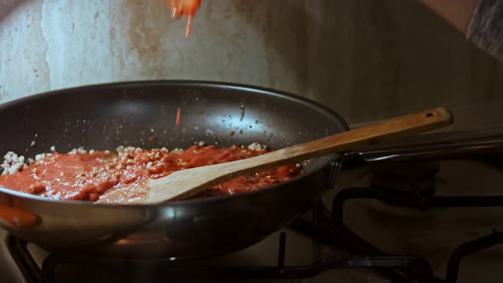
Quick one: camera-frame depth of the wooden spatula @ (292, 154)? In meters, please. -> Its depth is about 0.668 m.
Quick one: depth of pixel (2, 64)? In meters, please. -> Its depth is about 0.846 m.
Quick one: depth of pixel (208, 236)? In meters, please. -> Its depth is about 0.590 m.
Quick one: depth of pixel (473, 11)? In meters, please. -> Its depth is about 0.616 m.
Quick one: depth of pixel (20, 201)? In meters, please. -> Its depth is about 0.579 m.
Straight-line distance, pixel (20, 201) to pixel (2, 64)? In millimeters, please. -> About 310 mm apart.
